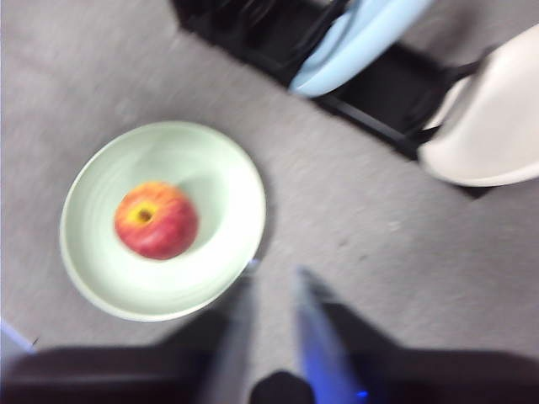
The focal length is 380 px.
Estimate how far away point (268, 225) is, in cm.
39.5
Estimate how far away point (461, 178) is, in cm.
32.2
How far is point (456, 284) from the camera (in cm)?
37.2
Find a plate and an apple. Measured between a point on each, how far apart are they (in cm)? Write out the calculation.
Plate: at (223, 181), depth ≈ 40.7 cm
Apple: at (157, 220), depth ≈ 32.9 cm
Gap across the image ≈ 6.0 cm
Depth gap = 40.7 - 32.9 = 7.8 cm
Total distance = sqrt(gap across the image^2 + depth gap^2) = sqrt(6.0^2 + 7.8^2) = 9.8 cm
